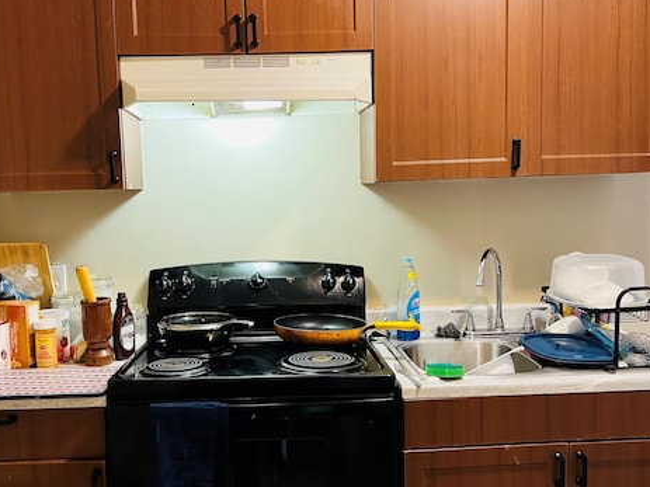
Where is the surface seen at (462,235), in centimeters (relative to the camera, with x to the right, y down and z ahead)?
(51, -3, 240)

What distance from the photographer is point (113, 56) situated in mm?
1933

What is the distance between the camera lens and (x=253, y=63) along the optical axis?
1899mm

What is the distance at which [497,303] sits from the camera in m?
2.32

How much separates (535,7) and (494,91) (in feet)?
0.93

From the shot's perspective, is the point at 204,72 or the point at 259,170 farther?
the point at 259,170

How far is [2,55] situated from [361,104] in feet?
3.64

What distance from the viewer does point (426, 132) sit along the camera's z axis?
204 centimetres

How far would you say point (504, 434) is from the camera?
1.78m

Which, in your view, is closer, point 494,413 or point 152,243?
point 494,413

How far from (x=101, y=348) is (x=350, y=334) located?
774 mm

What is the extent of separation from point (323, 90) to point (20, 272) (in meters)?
1.15

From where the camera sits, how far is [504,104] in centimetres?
204

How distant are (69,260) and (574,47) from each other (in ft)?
6.09

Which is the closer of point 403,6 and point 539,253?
point 403,6

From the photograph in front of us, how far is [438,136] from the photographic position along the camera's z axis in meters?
2.04

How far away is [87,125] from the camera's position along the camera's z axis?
1.96m

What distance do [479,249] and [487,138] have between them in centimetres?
50

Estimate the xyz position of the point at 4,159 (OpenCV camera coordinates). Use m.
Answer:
(-1.00, -0.26, 1.95)

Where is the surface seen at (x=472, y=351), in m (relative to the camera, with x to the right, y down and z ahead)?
(0.51, 0.37, 2.23)

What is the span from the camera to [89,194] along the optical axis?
2.28 meters
